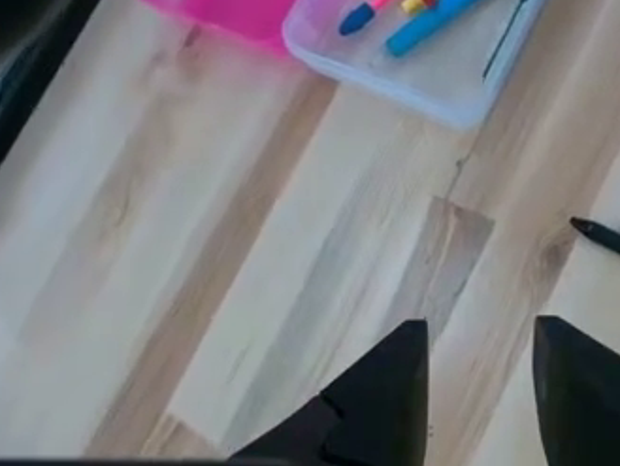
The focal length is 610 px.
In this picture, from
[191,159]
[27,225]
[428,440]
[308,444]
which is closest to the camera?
[308,444]

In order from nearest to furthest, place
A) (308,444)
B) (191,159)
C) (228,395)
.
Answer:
(308,444) < (228,395) < (191,159)

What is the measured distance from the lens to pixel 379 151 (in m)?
0.367

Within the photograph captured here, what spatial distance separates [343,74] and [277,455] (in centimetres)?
31.5

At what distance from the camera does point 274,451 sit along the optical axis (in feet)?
0.208

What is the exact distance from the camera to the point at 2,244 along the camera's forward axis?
1.565 ft

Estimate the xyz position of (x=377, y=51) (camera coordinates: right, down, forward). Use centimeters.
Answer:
(4.3, -11.2, 37.9)

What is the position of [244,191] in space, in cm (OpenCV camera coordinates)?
(-4.0, -2.6, 40.2)

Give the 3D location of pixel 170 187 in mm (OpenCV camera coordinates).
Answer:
(-89, -30, 428)

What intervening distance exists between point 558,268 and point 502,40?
140 millimetres

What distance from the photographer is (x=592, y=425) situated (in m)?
0.070

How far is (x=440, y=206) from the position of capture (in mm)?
342

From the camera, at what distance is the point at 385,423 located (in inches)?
2.62

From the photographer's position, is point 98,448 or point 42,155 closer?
point 98,448

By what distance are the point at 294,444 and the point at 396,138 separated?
31.5cm

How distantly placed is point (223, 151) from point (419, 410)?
0.345 meters

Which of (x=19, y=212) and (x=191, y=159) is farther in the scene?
(x=19, y=212)

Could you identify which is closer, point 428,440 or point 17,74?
point 428,440

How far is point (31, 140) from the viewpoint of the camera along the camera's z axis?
494 millimetres

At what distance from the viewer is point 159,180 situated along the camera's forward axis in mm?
433

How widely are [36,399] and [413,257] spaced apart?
0.263 metres

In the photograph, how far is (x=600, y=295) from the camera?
0.291 m

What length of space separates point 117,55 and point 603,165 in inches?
13.93
